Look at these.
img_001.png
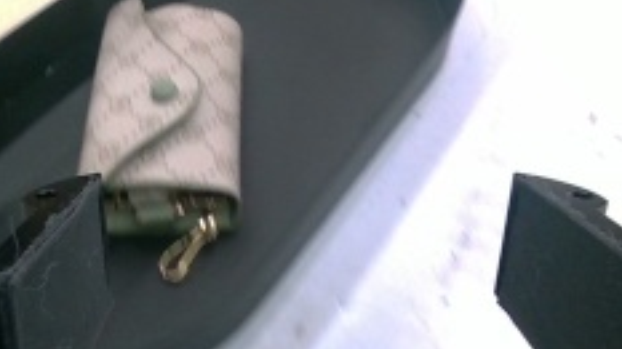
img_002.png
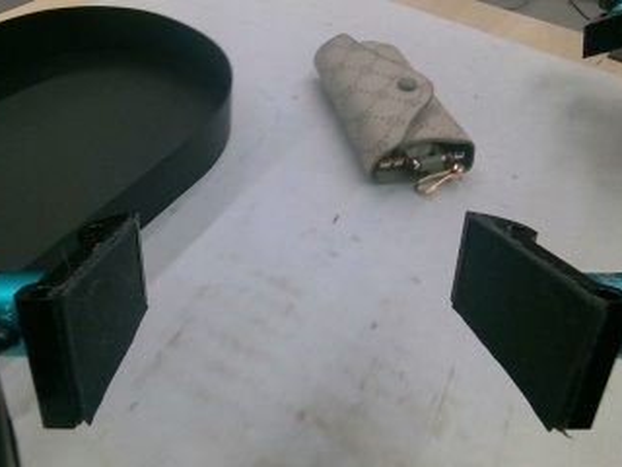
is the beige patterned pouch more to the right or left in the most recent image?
right

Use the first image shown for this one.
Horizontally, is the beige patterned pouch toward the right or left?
left

